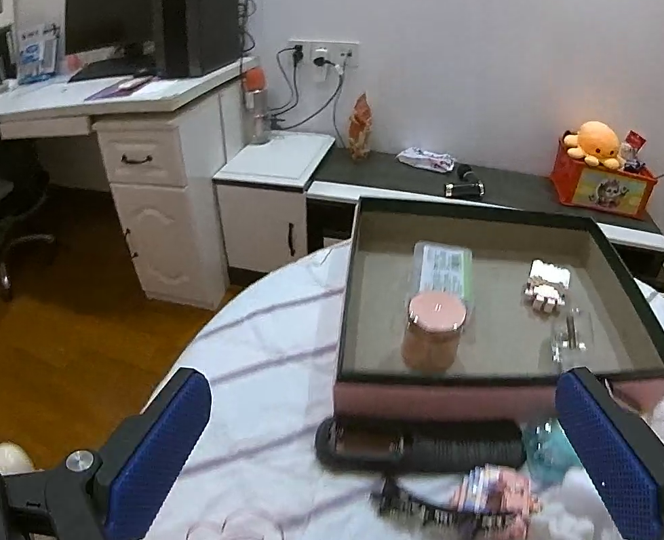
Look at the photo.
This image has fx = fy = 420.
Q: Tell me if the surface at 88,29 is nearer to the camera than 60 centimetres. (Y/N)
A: N
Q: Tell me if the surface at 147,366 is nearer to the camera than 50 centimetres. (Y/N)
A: N
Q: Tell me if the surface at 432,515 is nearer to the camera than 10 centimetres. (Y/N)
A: N
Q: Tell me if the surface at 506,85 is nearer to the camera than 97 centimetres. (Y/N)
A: N
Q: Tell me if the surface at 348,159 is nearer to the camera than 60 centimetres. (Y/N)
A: N
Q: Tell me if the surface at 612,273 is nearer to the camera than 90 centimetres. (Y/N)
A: Y
